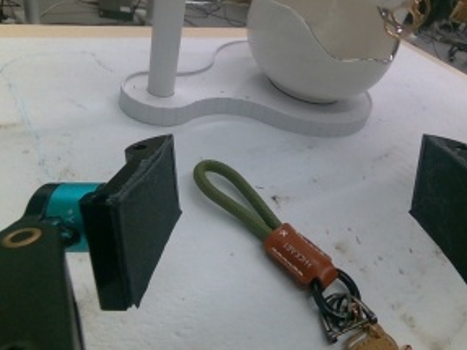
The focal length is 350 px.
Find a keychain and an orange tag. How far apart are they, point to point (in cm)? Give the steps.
Keychain: pixel (347, 316), depth: about 16.8 cm
Orange tag: pixel (305, 261), depth: about 18.0 cm
Offset in the image plane: about 3.0 cm
Depth offset = 18.0 - 16.8 = 1.2 cm
Distance = sqrt(offset in the image plane^2 + depth offset^2) = sqrt(3.0^2 + 1.2^2) = 3.2 cm
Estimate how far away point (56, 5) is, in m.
1.887
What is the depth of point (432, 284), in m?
0.209
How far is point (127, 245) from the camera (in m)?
0.074
